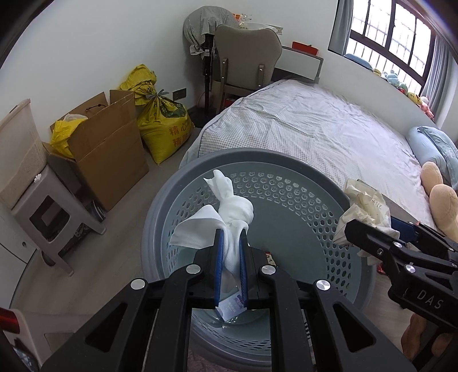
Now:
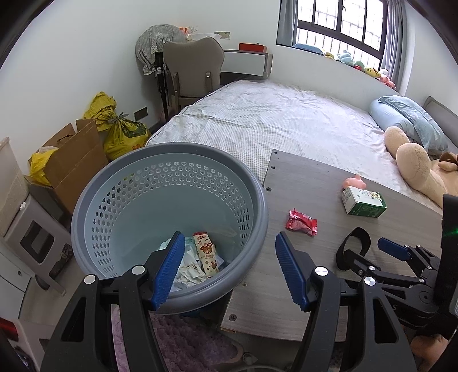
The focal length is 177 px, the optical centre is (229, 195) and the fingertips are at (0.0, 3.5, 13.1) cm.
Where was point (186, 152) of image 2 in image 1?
[276, 164]
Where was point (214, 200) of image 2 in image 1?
[292, 218]
